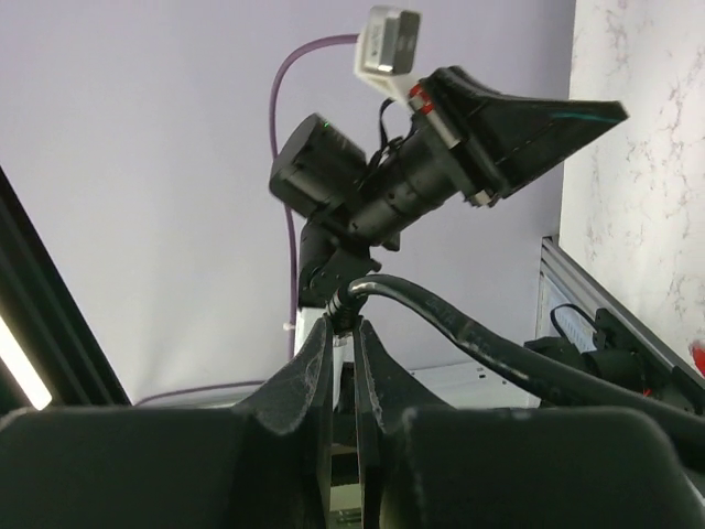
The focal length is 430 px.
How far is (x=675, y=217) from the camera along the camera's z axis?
1.519 ft

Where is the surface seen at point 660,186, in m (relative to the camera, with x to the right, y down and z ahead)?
(0.350, -0.089, 0.481)

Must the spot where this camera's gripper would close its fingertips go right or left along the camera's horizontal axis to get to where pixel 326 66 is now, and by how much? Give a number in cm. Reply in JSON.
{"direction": "left", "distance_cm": 3.5}

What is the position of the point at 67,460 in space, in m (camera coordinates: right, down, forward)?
(-0.022, 0.015, 0.032)

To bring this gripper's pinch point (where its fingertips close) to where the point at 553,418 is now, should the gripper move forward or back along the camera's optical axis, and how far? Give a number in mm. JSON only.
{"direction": "back", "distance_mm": 114}

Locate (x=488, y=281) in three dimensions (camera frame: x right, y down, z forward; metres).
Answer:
(0.281, 0.033, 0.875)

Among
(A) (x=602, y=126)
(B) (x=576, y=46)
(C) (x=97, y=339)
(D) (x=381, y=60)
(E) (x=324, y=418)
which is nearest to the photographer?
(E) (x=324, y=418)

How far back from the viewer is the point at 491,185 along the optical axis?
304mm

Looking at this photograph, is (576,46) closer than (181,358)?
Yes

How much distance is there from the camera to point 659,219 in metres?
0.489

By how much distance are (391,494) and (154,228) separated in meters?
0.838

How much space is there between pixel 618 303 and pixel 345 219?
455 mm

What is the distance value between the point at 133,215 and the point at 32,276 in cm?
207.5

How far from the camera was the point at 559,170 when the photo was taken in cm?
76.4

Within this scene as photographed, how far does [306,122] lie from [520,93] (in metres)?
0.507

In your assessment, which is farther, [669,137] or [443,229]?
[443,229]

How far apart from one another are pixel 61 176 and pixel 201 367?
1.540ft

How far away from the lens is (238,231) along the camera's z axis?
80.2cm

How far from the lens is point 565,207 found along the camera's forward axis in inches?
28.04

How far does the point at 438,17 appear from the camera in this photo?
0.641 meters

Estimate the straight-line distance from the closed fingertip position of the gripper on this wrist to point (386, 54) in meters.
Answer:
0.224

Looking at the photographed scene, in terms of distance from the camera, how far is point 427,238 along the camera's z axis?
82.4 cm

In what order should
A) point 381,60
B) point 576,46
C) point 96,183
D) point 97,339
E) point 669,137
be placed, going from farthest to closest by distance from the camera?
point 97,339 → point 96,183 → point 576,46 → point 669,137 → point 381,60

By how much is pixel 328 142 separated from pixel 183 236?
0.566 m

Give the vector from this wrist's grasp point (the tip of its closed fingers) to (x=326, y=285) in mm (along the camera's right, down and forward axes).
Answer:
(-19, -3, 233)

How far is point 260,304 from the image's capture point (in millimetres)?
882

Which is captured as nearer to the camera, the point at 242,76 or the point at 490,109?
the point at 490,109
